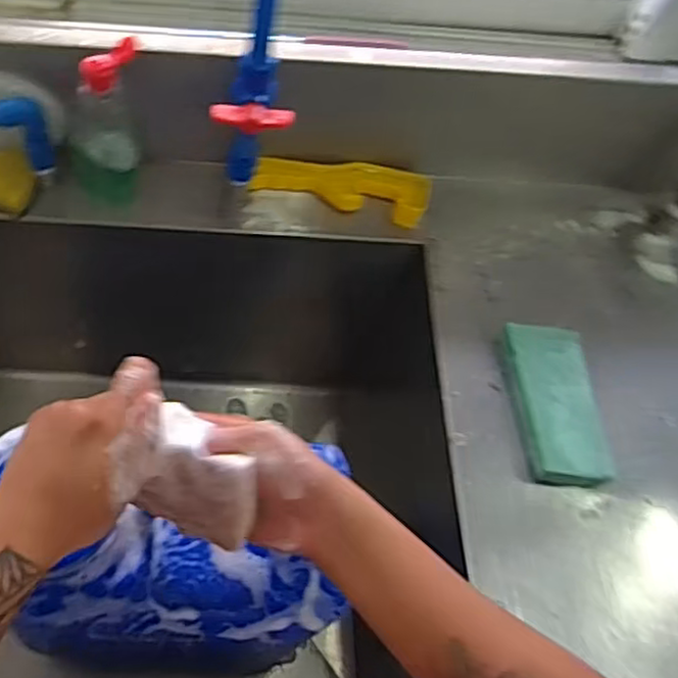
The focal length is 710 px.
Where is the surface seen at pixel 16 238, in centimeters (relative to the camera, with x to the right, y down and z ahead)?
(-49.1, -15.4, 99.9)

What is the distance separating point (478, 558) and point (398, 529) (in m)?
0.22

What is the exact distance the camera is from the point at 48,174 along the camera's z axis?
0.68 m

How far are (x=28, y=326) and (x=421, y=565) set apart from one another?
0.83 m

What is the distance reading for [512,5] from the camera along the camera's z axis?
786mm

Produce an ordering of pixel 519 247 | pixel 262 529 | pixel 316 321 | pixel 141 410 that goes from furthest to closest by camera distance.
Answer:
1. pixel 316 321
2. pixel 519 247
3. pixel 262 529
4. pixel 141 410

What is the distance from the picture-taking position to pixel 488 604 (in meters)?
0.44

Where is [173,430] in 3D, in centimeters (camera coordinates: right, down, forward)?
(-10.2, 5.5, 41.6)

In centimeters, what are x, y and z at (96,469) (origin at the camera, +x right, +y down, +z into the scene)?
(-13.7, 7.4, 37.9)

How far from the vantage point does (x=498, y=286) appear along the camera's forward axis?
0.75 meters

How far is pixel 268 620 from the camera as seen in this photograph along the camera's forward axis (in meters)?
0.59

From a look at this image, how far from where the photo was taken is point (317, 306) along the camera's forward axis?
1039mm

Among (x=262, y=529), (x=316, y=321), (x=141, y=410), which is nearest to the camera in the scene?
(x=141, y=410)

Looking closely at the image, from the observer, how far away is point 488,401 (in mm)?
685

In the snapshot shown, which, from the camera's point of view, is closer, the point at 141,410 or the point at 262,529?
the point at 141,410

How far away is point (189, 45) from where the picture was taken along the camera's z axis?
1.993 ft

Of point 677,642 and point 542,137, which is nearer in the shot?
point 677,642

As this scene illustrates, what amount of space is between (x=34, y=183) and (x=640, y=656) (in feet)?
2.23

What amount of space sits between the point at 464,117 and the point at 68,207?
665mm

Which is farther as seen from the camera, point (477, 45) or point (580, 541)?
point (477, 45)

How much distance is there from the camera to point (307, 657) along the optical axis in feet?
2.89

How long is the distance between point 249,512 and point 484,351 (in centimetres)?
34.9

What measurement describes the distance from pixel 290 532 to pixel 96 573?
0.643 feet
